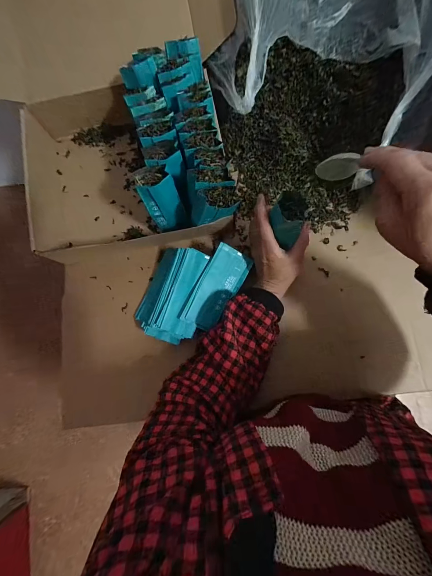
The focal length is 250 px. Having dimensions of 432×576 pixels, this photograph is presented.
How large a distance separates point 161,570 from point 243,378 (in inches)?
8.40

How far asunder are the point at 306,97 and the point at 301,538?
594 mm

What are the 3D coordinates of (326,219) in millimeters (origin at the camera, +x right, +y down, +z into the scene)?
(200, -123, 447)

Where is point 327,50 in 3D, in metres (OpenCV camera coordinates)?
(0.176, -0.374, 0.389)

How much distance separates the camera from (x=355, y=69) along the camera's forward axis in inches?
15.22

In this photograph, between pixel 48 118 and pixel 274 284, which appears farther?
pixel 48 118

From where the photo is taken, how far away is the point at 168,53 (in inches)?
14.83

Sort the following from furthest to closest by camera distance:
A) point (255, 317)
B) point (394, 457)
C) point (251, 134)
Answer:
1. point (251, 134)
2. point (255, 317)
3. point (394, 457)

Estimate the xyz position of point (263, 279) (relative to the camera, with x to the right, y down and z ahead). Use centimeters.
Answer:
(7.4, -1.4, 38.7)

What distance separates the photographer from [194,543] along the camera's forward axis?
0.594 ft

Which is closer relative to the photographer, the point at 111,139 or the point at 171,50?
the point at 171,50

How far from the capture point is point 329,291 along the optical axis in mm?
434

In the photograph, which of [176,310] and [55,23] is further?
[55,23]

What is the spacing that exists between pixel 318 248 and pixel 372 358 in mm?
208

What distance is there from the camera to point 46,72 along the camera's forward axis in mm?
450

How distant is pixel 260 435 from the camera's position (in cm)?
26.4

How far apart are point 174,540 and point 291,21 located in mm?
636

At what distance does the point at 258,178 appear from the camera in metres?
0.464

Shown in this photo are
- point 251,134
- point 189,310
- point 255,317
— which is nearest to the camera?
point 255,317

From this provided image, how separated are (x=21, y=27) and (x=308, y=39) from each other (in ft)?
1.627

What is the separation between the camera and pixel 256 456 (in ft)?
0.785

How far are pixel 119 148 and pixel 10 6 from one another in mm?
282

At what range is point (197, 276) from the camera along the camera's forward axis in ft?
1.327
